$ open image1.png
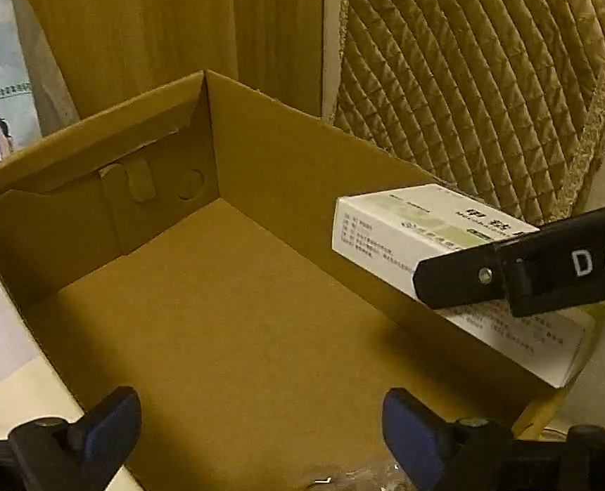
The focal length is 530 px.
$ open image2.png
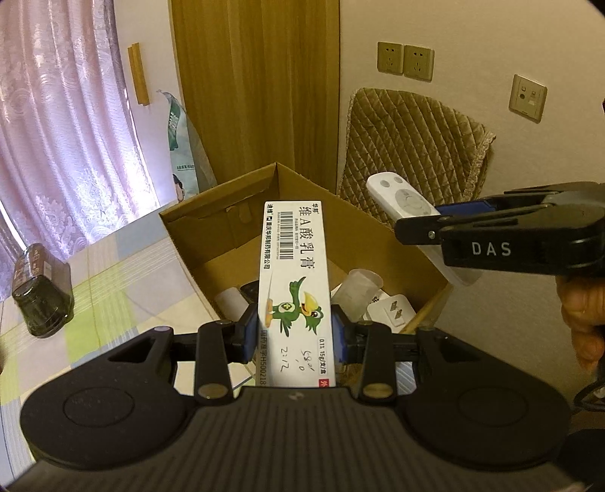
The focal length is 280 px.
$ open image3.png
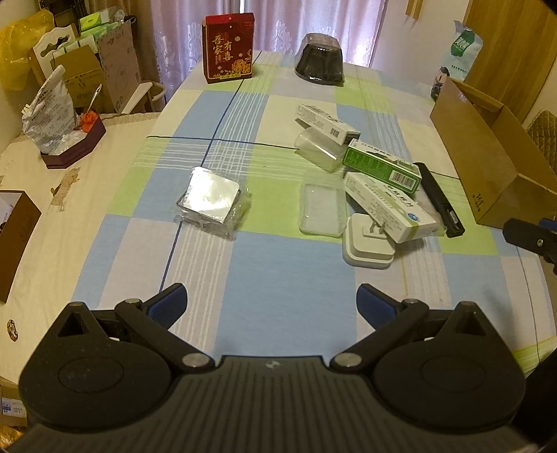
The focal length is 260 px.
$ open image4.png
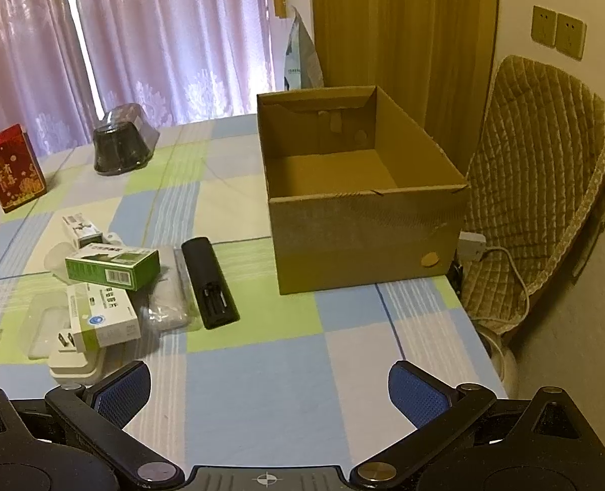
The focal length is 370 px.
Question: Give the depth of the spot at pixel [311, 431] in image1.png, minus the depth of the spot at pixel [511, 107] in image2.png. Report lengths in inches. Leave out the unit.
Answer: -5.1

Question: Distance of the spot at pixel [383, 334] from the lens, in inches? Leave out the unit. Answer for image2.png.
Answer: 3.6

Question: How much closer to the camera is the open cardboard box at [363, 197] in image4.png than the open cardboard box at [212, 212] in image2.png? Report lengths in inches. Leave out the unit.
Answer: 2.7

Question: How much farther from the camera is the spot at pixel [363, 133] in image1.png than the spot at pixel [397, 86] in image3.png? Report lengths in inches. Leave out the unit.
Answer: 7.8

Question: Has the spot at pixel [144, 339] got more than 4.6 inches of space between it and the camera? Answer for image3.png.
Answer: nope

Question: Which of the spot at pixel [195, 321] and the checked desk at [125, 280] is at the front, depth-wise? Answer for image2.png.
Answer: spot at pixel [195, 321]

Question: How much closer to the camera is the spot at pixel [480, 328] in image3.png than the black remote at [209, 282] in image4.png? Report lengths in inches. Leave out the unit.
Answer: 14.6

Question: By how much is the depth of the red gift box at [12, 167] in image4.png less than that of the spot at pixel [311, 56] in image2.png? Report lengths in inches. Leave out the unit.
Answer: 4.0

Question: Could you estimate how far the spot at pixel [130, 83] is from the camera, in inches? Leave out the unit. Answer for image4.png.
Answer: 57.1

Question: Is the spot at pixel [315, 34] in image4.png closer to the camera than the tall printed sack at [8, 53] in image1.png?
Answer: nope

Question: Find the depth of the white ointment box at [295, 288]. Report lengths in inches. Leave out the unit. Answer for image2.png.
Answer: 5.8

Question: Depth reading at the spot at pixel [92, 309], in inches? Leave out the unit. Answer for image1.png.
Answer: 14.7

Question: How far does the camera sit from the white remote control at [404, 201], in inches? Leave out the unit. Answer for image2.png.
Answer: 7.9

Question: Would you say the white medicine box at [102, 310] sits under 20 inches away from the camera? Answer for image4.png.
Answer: yep

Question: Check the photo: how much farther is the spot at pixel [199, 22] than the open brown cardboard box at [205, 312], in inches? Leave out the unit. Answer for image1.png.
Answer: 11.1

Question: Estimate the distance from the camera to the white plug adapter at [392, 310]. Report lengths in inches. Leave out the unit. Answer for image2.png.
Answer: 12.3

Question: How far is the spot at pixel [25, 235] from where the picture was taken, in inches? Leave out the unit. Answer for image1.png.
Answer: 13.3

